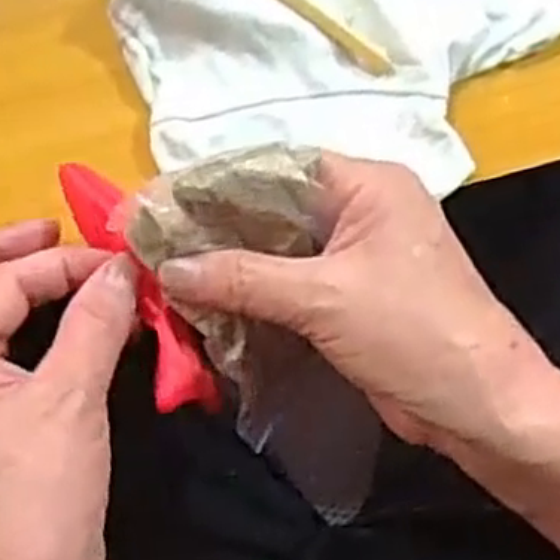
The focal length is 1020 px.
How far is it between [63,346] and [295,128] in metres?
0.13

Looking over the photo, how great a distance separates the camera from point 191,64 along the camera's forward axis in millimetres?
398

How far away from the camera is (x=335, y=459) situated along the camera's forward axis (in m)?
0.51

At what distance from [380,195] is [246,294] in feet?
0.17

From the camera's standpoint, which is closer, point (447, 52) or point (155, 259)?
point (155, 259)

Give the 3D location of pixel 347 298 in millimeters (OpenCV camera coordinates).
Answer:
(21, 6, 312)

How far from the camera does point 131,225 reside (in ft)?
1.08

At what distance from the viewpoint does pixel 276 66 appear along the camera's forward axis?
1.310ft

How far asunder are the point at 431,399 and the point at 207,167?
0.10 m

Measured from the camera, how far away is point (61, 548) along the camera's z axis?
0.30m

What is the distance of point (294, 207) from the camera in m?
0.33

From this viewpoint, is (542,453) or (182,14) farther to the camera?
(182,14)

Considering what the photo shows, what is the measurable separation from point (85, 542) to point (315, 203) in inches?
4.98

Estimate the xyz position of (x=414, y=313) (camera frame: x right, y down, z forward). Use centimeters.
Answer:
(4.1, 1.0, 30.8)

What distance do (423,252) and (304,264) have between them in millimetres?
37

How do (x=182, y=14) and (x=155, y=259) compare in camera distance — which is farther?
(x=182, y=14)

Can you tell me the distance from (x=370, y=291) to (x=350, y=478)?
221mm

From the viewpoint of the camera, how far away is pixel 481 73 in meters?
0.41

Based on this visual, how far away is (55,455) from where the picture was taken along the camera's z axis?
30.2 cm

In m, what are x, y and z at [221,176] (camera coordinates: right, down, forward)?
(-0.019, -0.033, 0.324)

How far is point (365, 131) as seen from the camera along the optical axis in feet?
1.30
